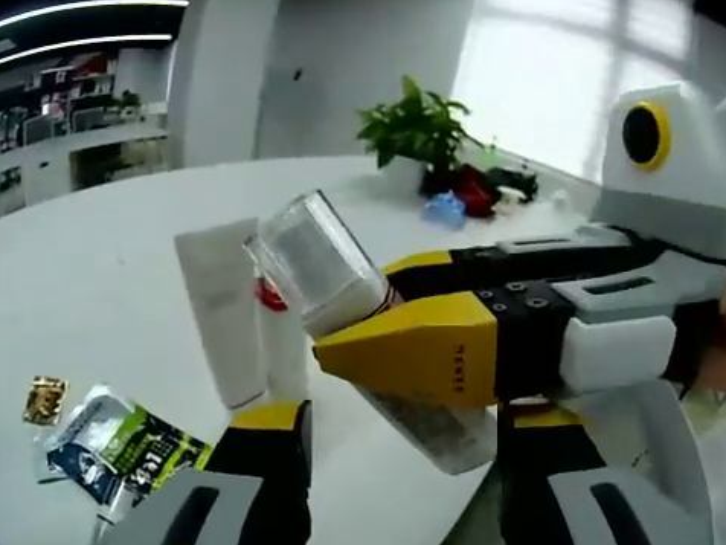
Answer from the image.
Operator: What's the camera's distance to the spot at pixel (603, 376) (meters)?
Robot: 0.060 m
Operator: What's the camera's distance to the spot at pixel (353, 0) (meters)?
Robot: 2.212 m
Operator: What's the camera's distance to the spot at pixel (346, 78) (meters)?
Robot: 2.519 m
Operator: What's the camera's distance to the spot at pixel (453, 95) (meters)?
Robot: 2.079 m
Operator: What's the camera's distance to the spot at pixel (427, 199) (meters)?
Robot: 1.035 m
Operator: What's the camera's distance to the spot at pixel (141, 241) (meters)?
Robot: 0.511 m
